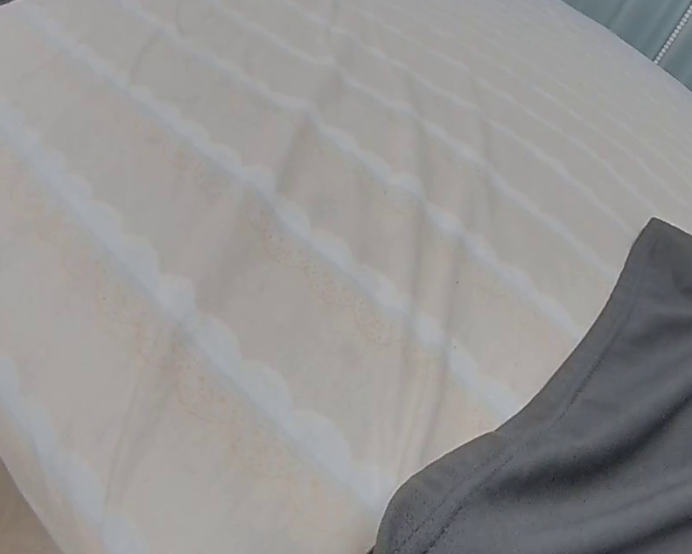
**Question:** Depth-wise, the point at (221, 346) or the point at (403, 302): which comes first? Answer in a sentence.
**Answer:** The nearer one is the point at (221, 346).

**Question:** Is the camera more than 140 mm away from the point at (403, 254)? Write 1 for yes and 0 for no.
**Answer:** 1

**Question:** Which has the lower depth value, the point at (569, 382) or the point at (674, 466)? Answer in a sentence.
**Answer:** The point at (674, 466) is nearer.

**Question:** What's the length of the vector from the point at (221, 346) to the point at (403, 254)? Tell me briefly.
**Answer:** Roughly 106 mm.

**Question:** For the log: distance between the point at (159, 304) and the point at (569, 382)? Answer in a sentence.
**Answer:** My estimate is 193 mm.

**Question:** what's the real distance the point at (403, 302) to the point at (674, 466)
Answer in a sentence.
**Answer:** It's about 147 mm.

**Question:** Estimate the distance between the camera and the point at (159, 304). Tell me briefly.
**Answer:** 181 mm, roughly.

